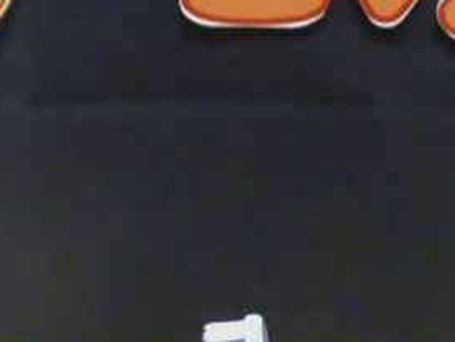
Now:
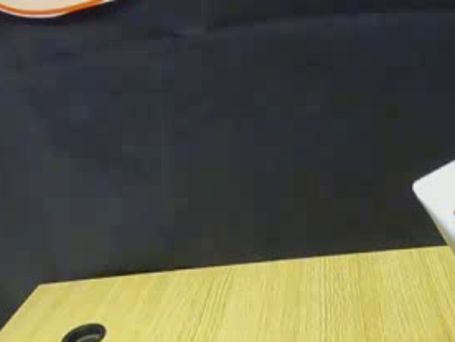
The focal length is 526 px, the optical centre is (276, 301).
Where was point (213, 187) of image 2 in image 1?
[23, 273]
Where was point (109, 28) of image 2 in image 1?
out of view
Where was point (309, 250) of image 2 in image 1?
out of view
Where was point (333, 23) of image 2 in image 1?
[160, 109]
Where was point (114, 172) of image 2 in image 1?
out of view
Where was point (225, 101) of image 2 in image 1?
[39, 184]
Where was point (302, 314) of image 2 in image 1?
out of view
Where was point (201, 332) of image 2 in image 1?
out of view
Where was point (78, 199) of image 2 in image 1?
out of view
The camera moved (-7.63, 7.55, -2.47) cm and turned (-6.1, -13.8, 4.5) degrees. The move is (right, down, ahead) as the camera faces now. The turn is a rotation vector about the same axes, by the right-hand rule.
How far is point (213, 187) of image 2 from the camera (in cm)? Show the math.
In image 1: (23, 273)
Lens distortion: too large to triangulate
Depth ≈ 61.5 cm
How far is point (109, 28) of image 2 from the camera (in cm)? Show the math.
In image 1: out of view, so can't triangulate
Depth ≈ 48.5 cm
